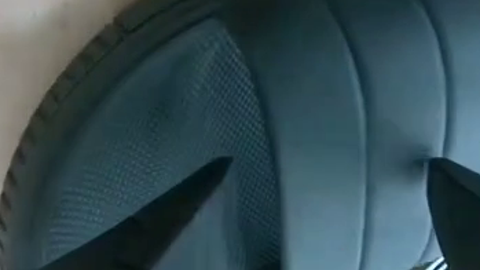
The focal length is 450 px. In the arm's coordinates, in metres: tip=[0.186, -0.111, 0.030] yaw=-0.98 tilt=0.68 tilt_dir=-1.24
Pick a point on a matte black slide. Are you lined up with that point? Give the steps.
Matte black slide: pixel (328, 66)
Going straight down, the gripper lands at: (343, 175)
Gap right in the image: about 0.001 m
Gap up in the image: about 0.027 m
Image right, in the arm's axes = (cos(yaw), sin(yaw)) = (cos(-0.98), sin(-0.98)) = (0.557, -0.830)
Image up, in the arm's axes = (-sin(yaw), cos(yaw)) = (0.830, 0.557)
Move = gap right * image right + gap up * image up = 0.001 * (0.557, -0.830) + 0.027 * (0.830, 0.557) = (0.023, 0.014) m
Goal = tip + move = (0.186, -0.111) + (0.023, 0.014) = (0.209, -0.097) m
Length of the move = sqrt(0.023^2 + 0.014^2) = 0.027 m
Lined up (within 0.02 m)? 0.027 >= 0.02, so no
